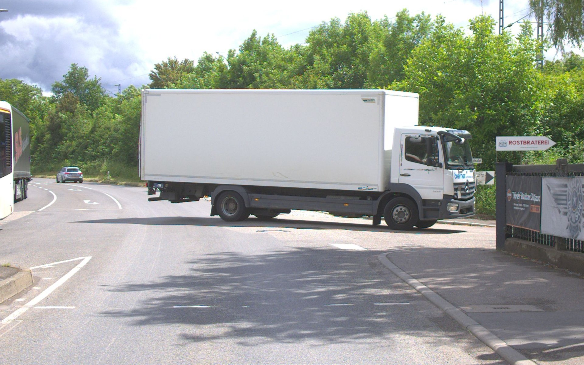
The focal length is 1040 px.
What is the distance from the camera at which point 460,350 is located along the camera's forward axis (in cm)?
843

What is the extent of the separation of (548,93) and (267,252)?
2036cm

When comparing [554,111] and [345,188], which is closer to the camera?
[345,188]

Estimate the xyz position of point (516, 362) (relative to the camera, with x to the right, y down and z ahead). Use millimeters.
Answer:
(1682, 1358, 7755)

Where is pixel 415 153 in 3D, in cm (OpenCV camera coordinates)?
(327, -66, 2704)

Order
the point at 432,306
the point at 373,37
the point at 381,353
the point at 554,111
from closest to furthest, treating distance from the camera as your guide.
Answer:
the point at 381,353 < the point at 432,306 < the point at 554,111 < the point at 373,37

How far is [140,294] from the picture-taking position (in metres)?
12.1

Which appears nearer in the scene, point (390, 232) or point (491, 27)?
point (390, 232)

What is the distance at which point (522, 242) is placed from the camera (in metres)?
16.3

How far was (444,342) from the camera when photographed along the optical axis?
8.83 m

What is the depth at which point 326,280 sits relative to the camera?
13.3 m

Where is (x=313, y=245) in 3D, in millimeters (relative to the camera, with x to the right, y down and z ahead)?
(438, 1231, 19433)

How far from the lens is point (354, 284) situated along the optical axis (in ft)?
42.2

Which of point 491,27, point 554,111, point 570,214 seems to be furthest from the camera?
point 554,111

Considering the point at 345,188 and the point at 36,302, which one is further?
the point at 345,188

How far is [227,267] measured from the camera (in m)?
15.1

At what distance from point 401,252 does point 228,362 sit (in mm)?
10868

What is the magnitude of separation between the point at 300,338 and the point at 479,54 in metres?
28.0

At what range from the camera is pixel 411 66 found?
40.9 metres

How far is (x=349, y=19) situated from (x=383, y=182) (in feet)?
85.3

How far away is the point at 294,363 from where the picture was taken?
8.01 metres

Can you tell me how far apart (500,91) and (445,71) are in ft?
6.58

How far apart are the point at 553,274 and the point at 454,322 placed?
402 cm
